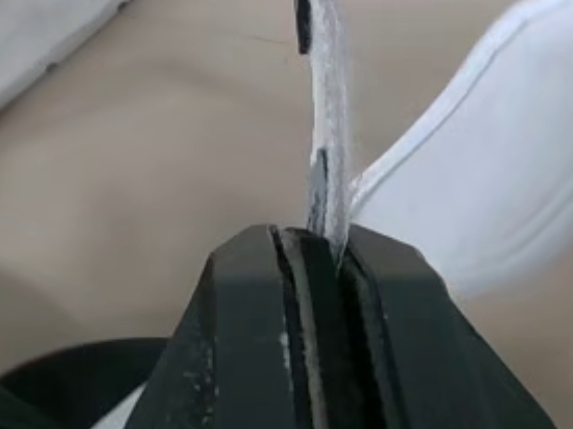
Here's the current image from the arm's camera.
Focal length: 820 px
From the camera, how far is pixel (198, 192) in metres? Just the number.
0.252
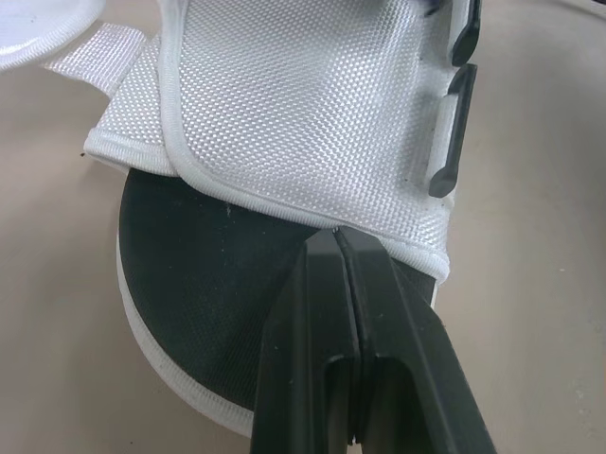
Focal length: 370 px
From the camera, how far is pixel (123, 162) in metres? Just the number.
0.109
